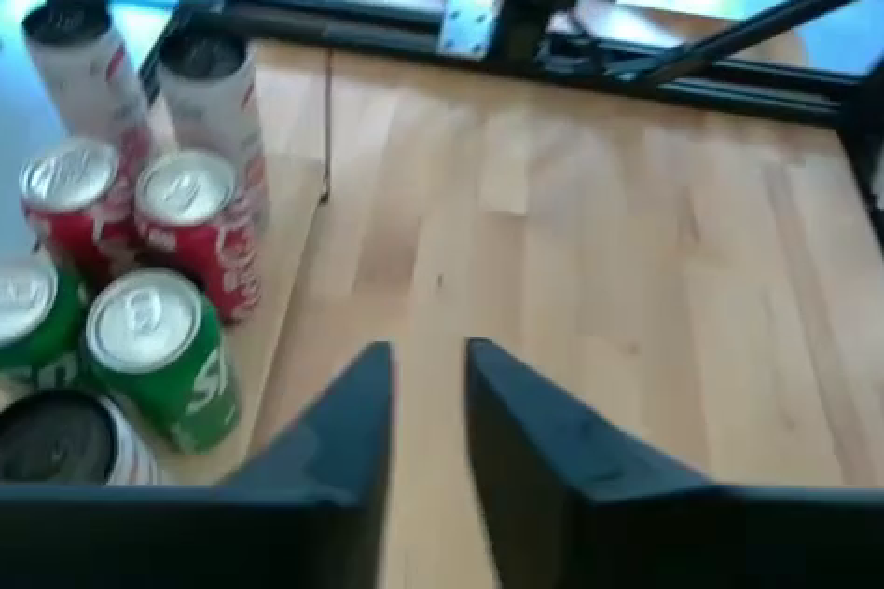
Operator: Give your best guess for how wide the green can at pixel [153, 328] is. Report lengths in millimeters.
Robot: Roughly 57 mm
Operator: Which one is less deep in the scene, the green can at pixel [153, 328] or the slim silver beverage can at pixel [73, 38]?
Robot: The green can
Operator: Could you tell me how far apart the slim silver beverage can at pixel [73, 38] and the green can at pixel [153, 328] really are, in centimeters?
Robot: Roughly 19.9 cm
